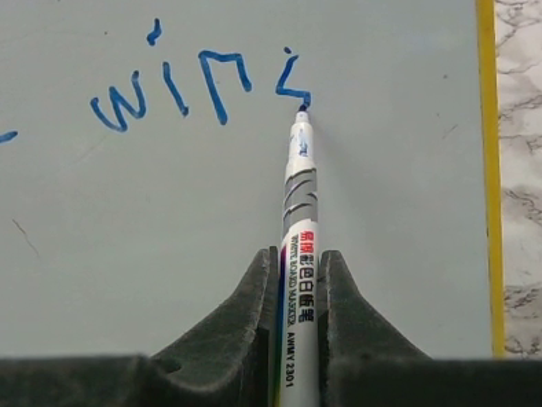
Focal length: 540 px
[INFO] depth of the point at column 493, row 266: 7.8 inches
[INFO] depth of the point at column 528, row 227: 13.2 inches
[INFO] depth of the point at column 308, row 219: 5.7 inches
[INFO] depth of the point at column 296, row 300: 4.7 inches
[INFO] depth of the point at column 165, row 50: 6.7 inches
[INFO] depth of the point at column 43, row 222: 8.4 inches
